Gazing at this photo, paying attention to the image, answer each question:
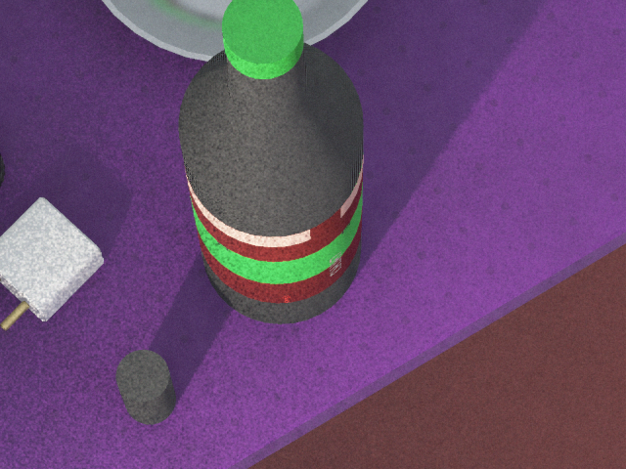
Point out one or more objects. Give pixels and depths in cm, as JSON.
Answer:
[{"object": "bottle", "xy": [274, 166], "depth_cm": 106.6}]

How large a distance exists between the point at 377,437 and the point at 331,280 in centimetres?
80.0

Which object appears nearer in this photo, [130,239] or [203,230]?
[203,230]

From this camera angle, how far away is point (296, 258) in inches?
45.63

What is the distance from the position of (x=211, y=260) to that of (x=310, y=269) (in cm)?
5.4

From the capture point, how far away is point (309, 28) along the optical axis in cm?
128.6

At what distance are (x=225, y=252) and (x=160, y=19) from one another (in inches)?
6.66

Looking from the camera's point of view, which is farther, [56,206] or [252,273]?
[56,206]

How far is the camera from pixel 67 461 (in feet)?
4.10

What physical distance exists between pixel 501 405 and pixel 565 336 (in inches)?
2.86

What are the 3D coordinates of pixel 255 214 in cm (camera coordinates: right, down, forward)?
(-2.3, -0.8, 109.2)

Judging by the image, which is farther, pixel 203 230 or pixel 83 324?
pixel 83 324

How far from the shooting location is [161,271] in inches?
50.18

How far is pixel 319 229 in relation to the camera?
3.707ft

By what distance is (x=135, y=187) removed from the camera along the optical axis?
1.29 m

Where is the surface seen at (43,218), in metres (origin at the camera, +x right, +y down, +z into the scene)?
(-0.126, -0.008, 1.255)

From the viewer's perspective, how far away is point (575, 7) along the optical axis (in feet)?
4.29

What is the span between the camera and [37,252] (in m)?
1.25
